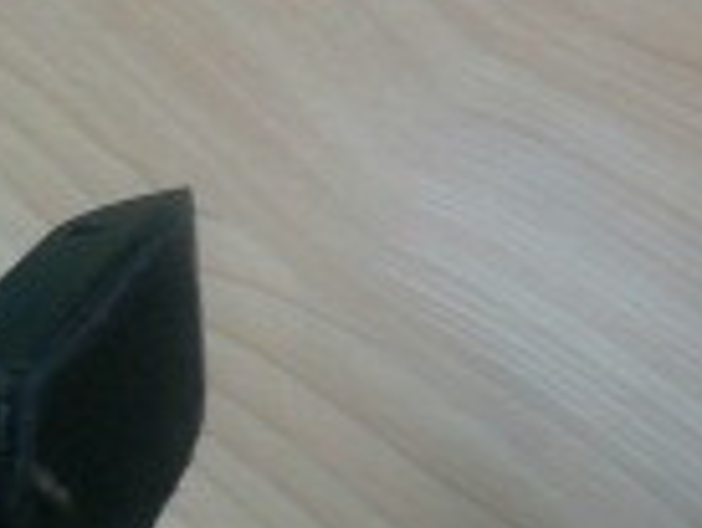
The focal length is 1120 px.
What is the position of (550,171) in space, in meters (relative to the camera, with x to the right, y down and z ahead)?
(0.038, -0.017, 0.206)

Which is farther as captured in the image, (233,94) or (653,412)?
(233,94)

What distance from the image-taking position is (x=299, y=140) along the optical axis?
222 millimetres

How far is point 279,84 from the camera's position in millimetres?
231

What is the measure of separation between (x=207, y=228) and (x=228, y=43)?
4.7cm

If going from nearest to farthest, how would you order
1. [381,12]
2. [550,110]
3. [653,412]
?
[653,412]
[550,110]
[381,12]

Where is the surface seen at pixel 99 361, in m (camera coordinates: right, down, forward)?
(-0.017, 0.007, 0.081)

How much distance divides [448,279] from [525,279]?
0.01 meters

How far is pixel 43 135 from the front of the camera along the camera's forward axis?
236mm

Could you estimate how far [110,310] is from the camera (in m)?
0.08

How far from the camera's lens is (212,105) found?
0.759ft

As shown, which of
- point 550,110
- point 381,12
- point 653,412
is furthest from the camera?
point 381,12

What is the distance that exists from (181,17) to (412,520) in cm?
12.6

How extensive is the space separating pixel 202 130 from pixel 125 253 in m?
0.14

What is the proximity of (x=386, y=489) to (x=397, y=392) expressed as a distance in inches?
0.67

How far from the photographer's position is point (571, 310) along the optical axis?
0.19 meters

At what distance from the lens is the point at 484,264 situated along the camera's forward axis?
199mm

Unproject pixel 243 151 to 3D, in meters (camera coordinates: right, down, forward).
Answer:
(-0.021, -0.023, 0.224)

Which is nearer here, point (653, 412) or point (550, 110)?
point (653, 412)

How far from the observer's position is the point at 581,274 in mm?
194

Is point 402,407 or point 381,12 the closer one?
point 402,407

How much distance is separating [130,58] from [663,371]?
131 millimetres

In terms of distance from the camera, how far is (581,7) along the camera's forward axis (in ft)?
0.74
